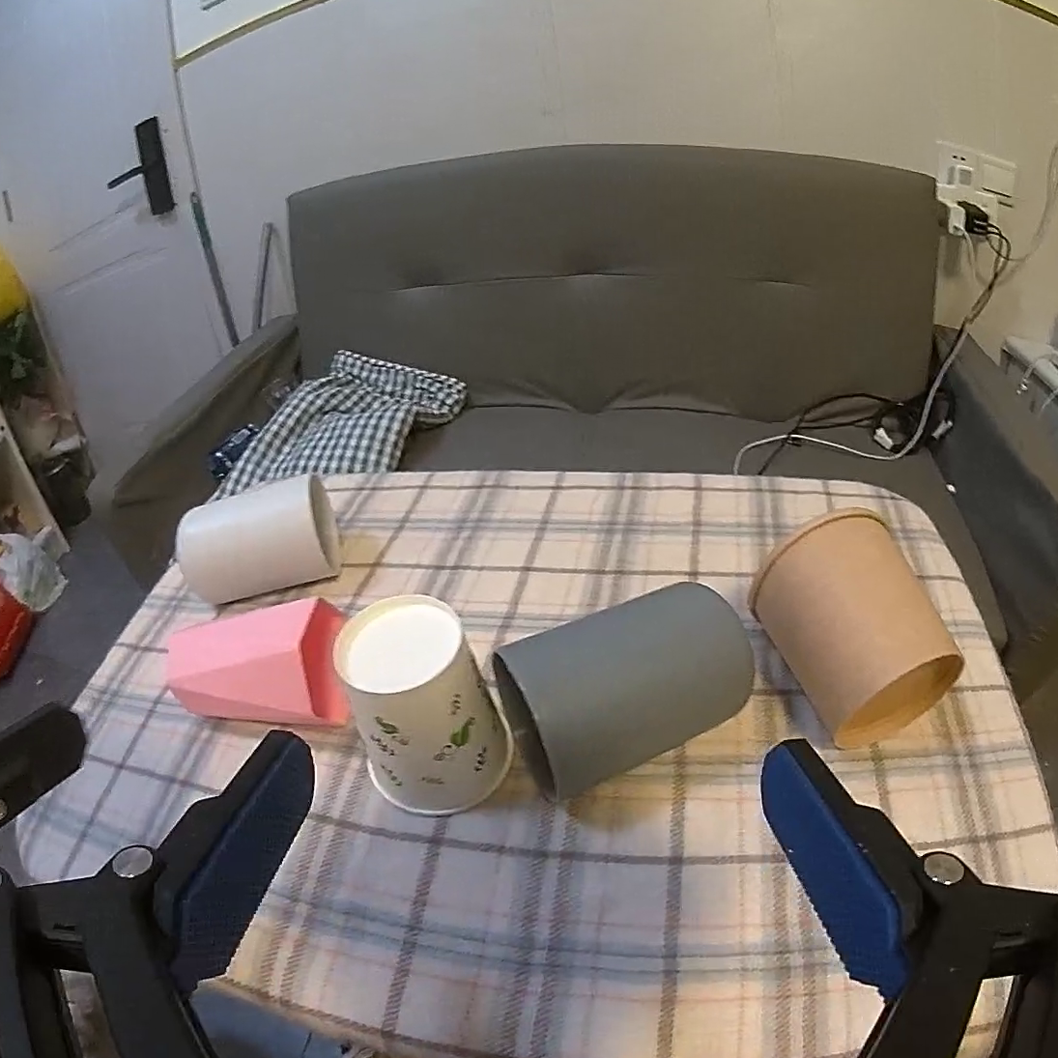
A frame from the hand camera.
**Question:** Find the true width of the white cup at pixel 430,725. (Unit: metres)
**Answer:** 0.055 meters.

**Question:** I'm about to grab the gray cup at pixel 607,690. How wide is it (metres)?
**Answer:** 0.065 meters.

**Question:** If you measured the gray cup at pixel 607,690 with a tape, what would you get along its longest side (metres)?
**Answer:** 0.113 meters.

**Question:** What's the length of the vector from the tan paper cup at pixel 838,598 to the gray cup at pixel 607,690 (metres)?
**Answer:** 0.111 meters.

